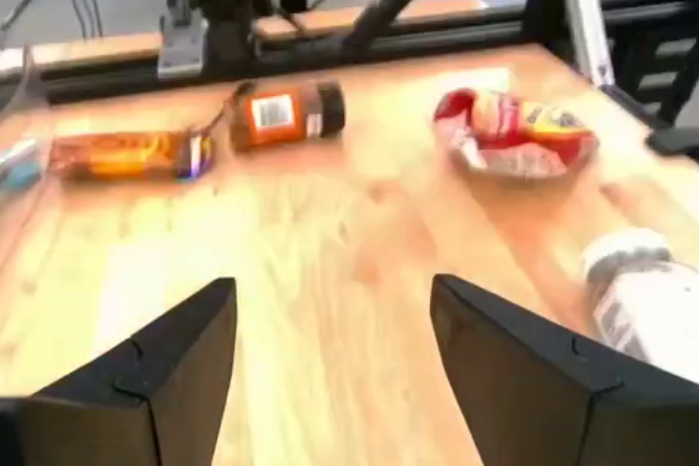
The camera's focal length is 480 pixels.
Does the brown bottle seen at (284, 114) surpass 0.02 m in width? yep
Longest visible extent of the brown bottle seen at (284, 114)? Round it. 0.10 m
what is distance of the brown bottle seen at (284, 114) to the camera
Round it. 0.41 m
